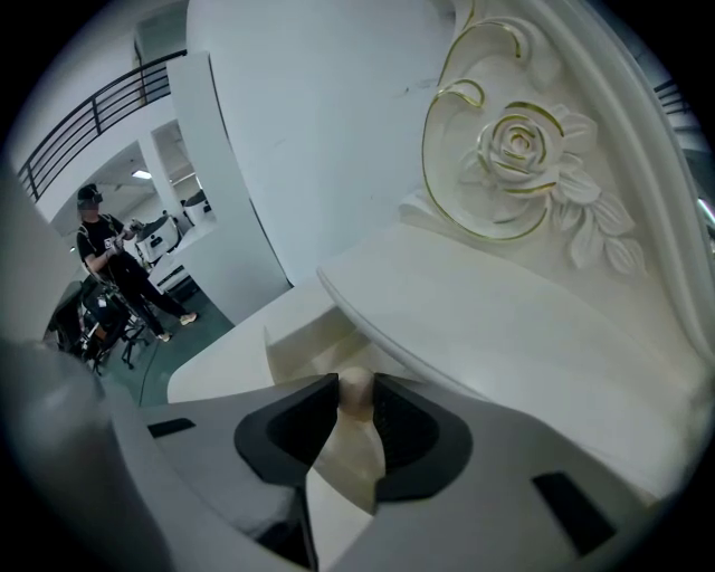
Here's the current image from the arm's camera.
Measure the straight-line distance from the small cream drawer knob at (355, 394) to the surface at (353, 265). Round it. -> 11 centimetres
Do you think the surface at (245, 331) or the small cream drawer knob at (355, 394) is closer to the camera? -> The small cream drawer knob at (355, 394)
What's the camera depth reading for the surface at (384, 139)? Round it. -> 17 centimetres
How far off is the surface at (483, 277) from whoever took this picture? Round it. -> 12 centimetres
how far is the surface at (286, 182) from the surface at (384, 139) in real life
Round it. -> 38 centimetres
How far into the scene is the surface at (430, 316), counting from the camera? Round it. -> 11 centimetres
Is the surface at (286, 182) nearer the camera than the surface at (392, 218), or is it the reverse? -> The surface at (392, 218)
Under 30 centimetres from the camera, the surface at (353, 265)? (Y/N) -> Y
